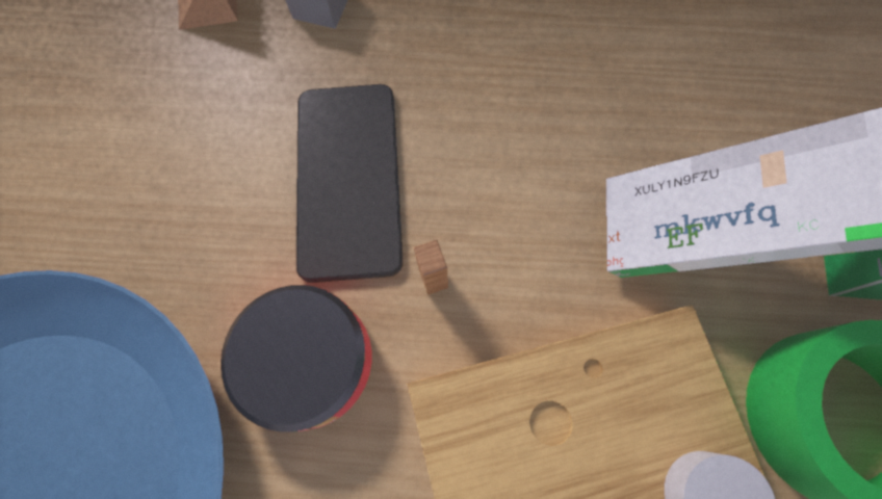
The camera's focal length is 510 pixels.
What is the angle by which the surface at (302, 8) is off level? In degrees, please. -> 90
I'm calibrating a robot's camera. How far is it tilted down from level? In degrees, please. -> 73
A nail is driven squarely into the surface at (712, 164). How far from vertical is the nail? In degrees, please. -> 44
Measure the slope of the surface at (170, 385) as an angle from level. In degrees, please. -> 31
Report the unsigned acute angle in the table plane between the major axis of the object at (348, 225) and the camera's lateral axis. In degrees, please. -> 86
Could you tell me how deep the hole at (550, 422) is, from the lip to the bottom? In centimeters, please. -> 0.4
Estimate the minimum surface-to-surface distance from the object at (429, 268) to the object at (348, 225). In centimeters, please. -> 1.1
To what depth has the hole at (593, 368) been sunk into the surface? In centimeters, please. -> 0.3
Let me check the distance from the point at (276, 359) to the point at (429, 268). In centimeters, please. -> 10.3
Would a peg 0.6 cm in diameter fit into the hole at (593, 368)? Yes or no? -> yes
